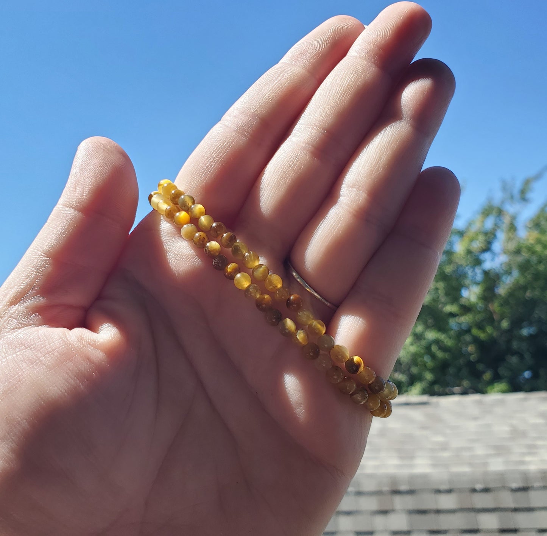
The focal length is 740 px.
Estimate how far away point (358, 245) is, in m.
0.209
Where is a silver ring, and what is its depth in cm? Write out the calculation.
Pixel: (307, 286)
Edges: (284, 263), (335, 310)
Apparent span = √((335 - 284)² + (310 - 263)²) = 69 px
True span ≈ 2.0 cm
Depth = focal length × true span / apparent span = 740 × 2.0 / 69 = 21.4 cm
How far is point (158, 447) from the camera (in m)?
0.192
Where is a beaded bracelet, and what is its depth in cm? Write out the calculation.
Pixel: (275, 292)
Edges: (159, 187), (391, 410)
Apparent span = √((391 - 159)² + (410 - 187)²) = 322 px
True span ≈ 9.1 cm
Depth = focal length × true span / apparent span = 740 × 9.1 / 322 = 20.9 cm
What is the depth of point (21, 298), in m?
0.197
